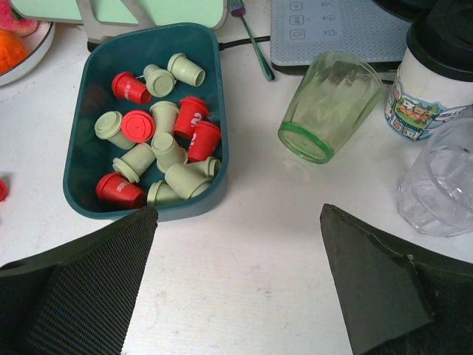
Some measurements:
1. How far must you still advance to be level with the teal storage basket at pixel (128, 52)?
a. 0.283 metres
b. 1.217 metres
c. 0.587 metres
a
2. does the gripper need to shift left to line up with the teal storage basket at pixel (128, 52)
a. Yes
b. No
a
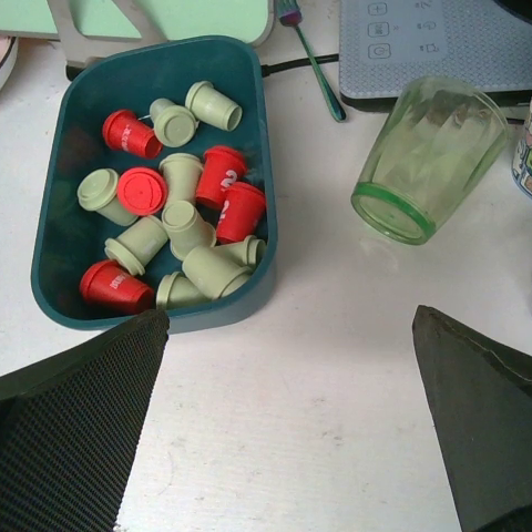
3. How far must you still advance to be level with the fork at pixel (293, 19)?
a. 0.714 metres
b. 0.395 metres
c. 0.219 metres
b
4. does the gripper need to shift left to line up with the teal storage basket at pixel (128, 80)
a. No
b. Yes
b
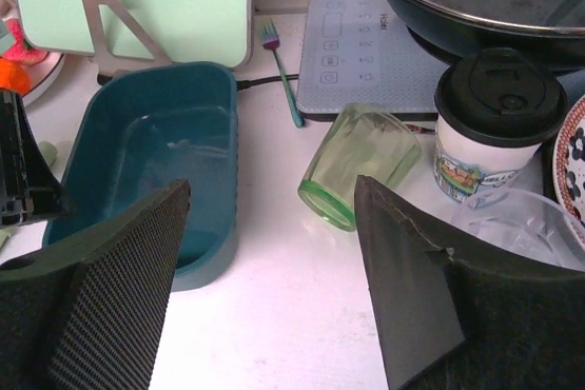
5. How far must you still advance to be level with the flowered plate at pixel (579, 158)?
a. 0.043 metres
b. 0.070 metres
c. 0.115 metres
c
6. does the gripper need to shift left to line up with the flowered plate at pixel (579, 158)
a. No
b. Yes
a
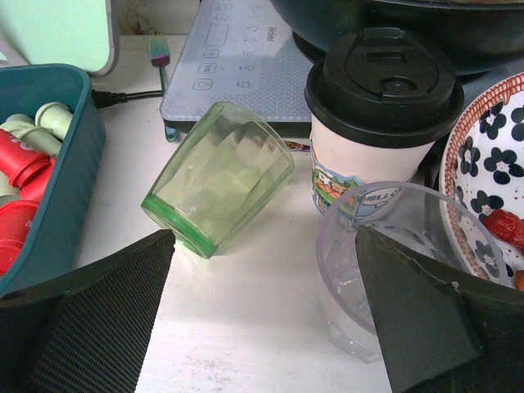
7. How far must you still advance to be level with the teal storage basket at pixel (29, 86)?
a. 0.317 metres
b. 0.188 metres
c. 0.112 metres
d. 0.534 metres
b
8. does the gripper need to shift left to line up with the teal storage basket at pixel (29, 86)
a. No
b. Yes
b
